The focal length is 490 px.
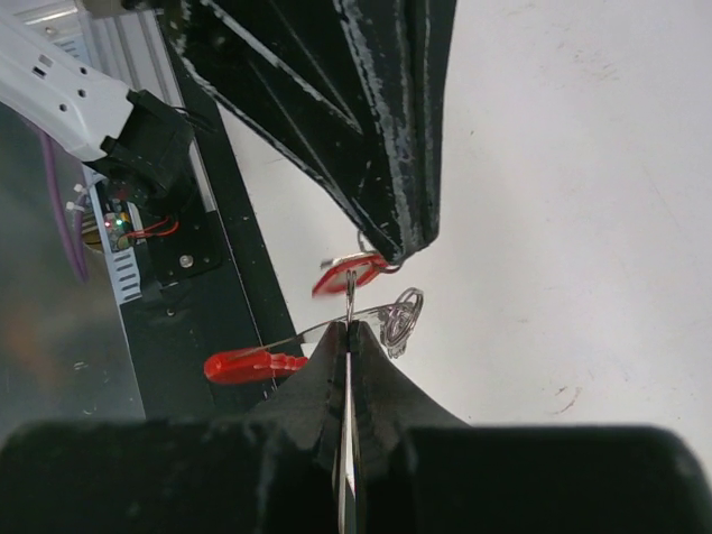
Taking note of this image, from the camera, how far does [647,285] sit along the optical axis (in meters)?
0.527

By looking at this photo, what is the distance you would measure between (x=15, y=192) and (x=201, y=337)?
276 millimetres

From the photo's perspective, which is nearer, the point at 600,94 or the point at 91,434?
the point at 91,434

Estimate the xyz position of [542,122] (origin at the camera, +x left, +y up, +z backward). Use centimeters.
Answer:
(-22.5, 17.4, -58.4)

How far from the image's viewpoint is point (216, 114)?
22.52 inches

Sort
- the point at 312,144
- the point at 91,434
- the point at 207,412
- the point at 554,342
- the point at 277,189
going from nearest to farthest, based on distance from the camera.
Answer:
the point at 91,434 → the point at 312,144 → the point at 207,412 → the point at 554,342 → the point at 277,189

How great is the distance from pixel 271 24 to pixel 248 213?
437mm

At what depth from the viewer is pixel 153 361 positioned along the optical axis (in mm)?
484

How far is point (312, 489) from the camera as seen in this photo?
49 mm

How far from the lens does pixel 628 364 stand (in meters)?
0.501

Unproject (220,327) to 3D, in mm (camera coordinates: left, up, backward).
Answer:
(140, -62, -499)

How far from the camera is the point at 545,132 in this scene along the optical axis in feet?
1.904

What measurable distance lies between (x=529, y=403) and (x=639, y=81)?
430 millimetres

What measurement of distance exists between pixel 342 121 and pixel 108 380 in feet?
1.517

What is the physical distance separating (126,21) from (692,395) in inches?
30.86

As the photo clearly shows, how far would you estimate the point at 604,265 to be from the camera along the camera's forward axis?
0.532 meters

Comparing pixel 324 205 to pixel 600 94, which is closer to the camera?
pixel 324 205

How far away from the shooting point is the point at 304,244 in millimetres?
529

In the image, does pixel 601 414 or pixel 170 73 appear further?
pixel 170 73

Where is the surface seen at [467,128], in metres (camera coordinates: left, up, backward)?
(-0.132, 0.165, -0.578)

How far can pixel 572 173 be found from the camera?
56.5 centimetres

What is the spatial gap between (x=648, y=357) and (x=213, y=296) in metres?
0.460

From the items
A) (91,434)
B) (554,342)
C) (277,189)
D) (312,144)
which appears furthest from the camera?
(277,189)
